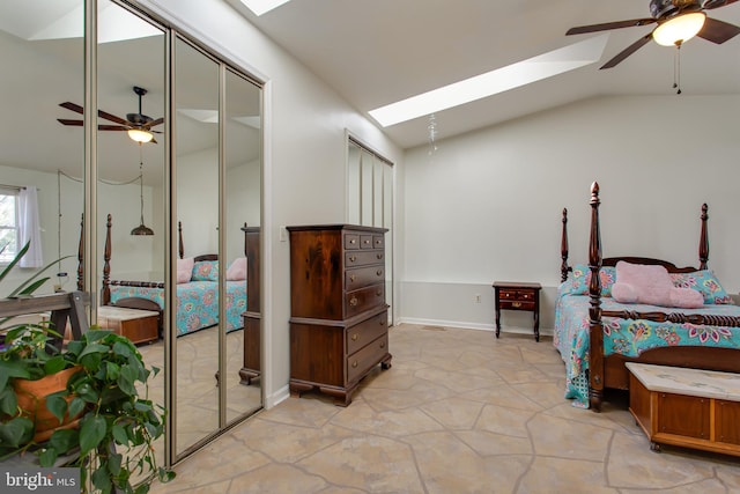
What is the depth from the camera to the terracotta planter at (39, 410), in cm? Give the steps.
Opposite edges: (14, 385), (79, 369)
Real span parallel to the image plane ≈ 16.4 cm
Span in pixels = √((79 - 14)² + (385 - 369)²) = 67 px
Focal length ≈ 350 px
Depth = focal length · real span / span in pixels = 350 · 16.4 / 67 = 85.7 cm
